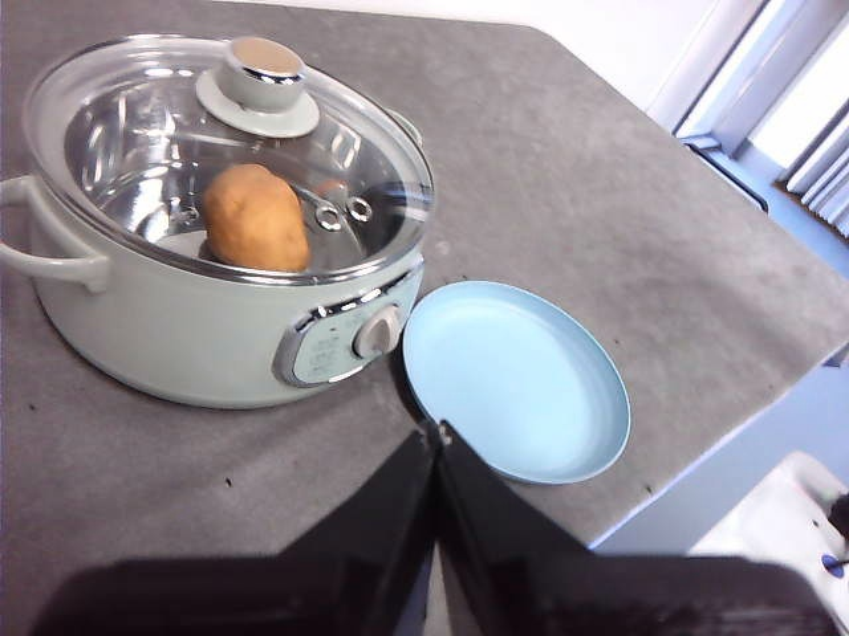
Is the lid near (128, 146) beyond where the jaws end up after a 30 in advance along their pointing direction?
no

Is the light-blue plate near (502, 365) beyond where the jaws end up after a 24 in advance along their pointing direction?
no

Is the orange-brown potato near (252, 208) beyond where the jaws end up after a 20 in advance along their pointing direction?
no

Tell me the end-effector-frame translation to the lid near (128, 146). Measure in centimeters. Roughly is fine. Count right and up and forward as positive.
-20, 4, 30

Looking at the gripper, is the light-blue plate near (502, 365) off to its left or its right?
right

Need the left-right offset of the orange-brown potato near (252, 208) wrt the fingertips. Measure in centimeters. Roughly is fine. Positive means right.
-11

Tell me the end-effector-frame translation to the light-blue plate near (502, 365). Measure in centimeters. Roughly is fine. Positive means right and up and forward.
6, -14, 34

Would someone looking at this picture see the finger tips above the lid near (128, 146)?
no

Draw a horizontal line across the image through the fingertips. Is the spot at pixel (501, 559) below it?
yes

